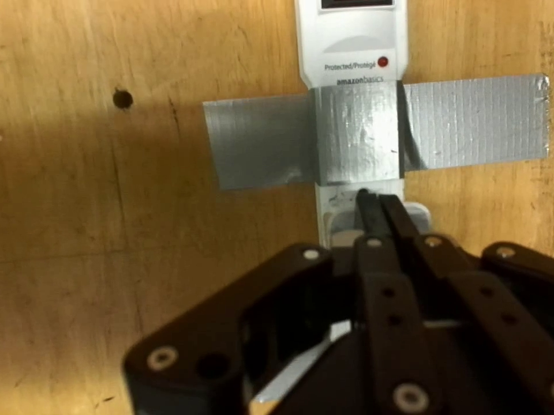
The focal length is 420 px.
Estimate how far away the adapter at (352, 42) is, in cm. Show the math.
Actual size ≈ 5.1 cm
Opposite edges: (298, 44), (407, 41)
Size in pixels = √((407 − 298)² + (44 − 41)²) = 109 px
Distance = focal length × actual size ÷ size in pixels = 420 × 5.1 ÷ 109 = 19.7 cm
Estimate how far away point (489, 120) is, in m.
0.239
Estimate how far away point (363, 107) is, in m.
0.204
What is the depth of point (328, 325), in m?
0.126
